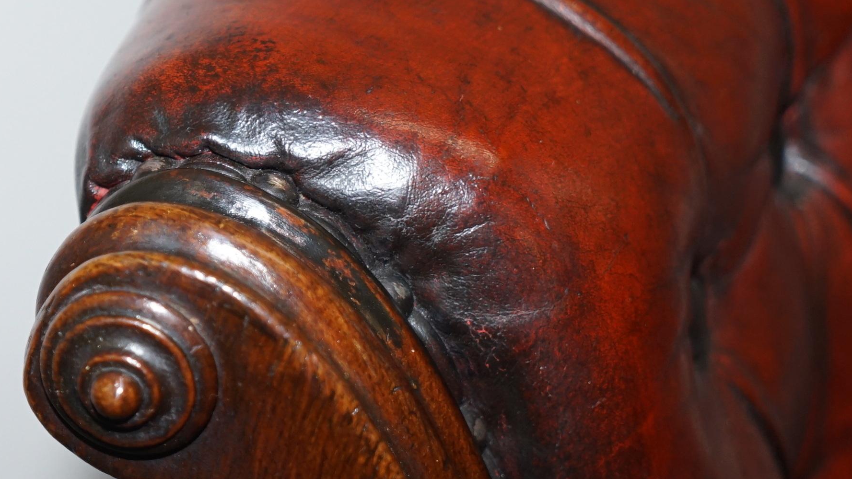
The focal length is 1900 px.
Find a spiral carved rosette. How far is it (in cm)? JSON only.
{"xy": [126, 367], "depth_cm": 44.8}
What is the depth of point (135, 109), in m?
0.490
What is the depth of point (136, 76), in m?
0.495
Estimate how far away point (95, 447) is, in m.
0.467
